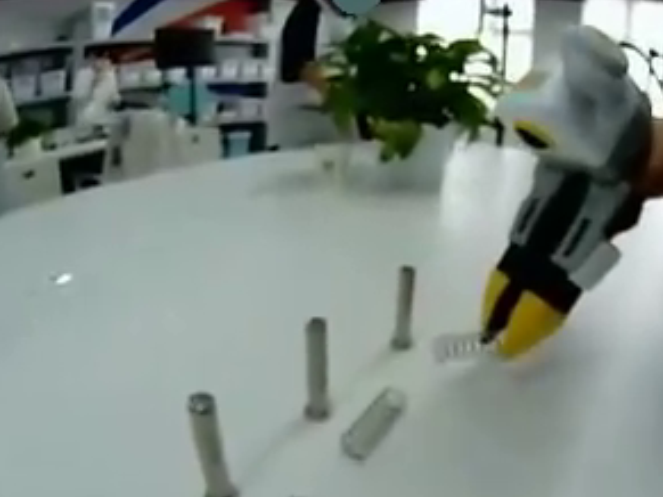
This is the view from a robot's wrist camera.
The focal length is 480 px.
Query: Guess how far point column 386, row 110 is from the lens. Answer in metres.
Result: 0.840 metres
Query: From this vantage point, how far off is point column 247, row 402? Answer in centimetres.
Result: 27.8 centimetres
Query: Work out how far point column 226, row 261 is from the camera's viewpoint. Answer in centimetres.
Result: 53.0 centimetres
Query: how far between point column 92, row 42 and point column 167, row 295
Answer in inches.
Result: 188.4 inches
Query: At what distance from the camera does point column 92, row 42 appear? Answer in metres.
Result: 4.079 metres
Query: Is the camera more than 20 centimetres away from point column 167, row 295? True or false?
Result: true
